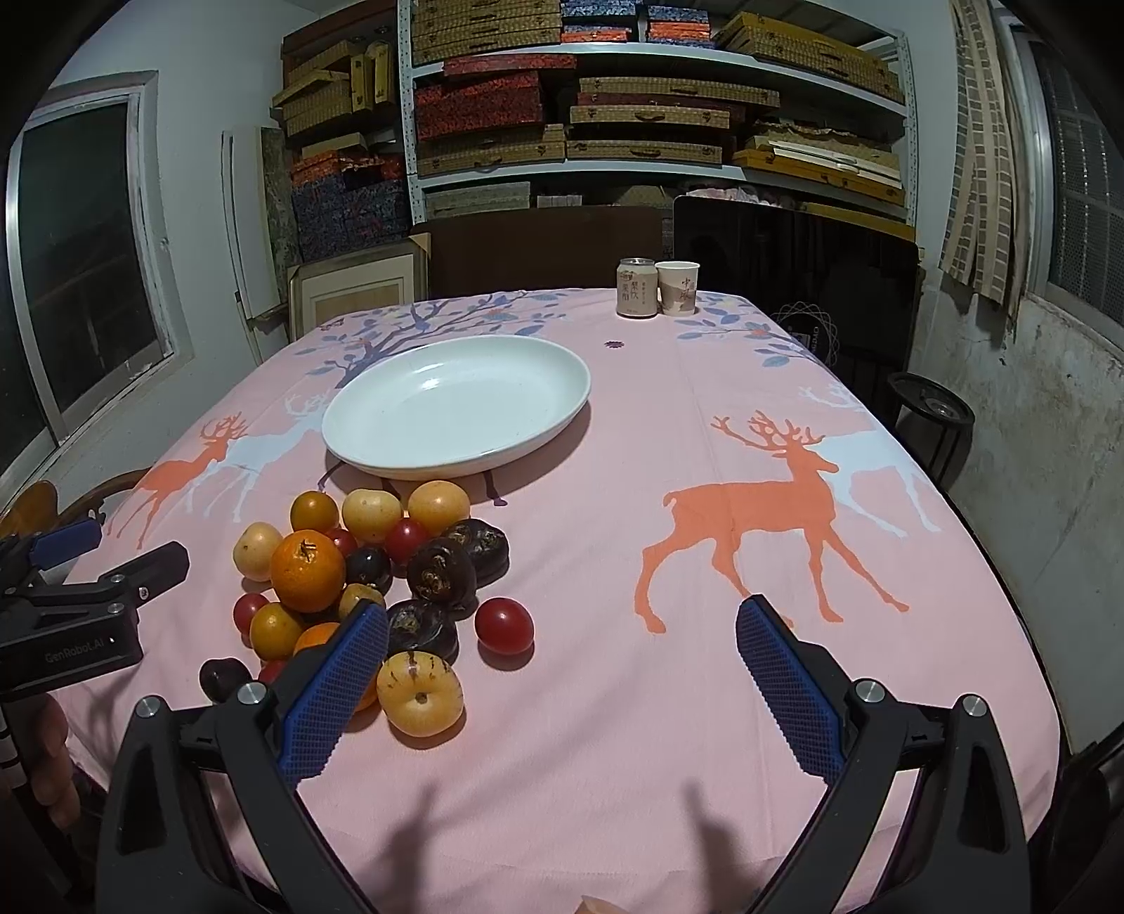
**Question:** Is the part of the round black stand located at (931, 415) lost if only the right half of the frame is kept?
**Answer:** No.

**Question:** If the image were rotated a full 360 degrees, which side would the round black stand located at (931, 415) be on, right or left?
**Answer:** Right.

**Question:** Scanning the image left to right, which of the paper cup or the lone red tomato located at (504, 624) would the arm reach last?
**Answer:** The paper cup.

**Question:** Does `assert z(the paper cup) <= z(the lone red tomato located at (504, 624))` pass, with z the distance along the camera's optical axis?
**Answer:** No.

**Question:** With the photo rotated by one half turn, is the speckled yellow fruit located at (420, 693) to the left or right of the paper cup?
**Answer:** Right.

